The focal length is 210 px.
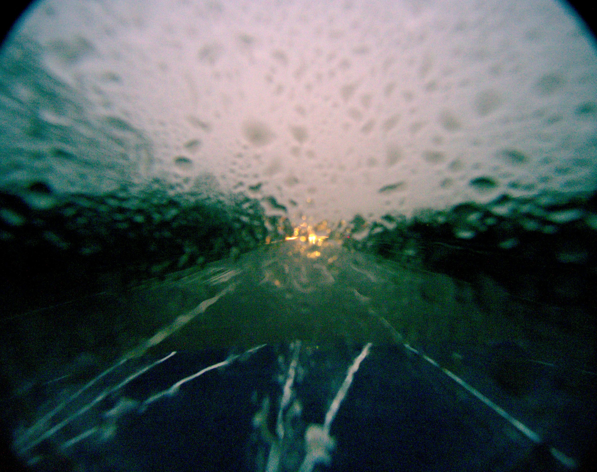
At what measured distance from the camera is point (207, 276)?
969cm

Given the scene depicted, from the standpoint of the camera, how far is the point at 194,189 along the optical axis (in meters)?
55.7

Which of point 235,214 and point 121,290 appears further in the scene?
point 235,214

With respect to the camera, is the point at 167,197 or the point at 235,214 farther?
the point at 235,214

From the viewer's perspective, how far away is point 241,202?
66736mm

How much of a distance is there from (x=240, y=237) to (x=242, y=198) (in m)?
35.2

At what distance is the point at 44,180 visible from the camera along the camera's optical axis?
17.2 meters

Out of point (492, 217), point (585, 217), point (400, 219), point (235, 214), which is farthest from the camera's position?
point (235, 214)

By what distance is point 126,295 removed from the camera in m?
6.75

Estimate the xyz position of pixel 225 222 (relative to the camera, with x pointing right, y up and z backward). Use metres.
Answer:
(-15.40, 3.31, -43.36)

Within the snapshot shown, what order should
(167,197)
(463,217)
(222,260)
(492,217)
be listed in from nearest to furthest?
1. (222,260)
2. (492,217)
3. (463,217)
4. (167,197)

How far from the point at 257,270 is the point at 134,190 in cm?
3220

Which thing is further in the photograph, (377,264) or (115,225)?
(377,264)

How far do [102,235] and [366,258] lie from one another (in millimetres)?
15169

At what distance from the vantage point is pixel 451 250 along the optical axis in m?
8.82

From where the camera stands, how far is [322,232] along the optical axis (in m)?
3.58

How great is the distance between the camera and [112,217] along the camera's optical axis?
31.0ft

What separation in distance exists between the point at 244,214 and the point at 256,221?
1975 cm

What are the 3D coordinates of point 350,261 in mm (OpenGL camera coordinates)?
(3303, -1527, -13614)

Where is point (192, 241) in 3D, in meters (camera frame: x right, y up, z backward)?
(-10.77, -0.35, -21.16)

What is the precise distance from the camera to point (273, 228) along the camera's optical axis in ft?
211

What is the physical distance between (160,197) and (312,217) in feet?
206

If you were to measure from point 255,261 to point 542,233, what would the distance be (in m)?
25.3
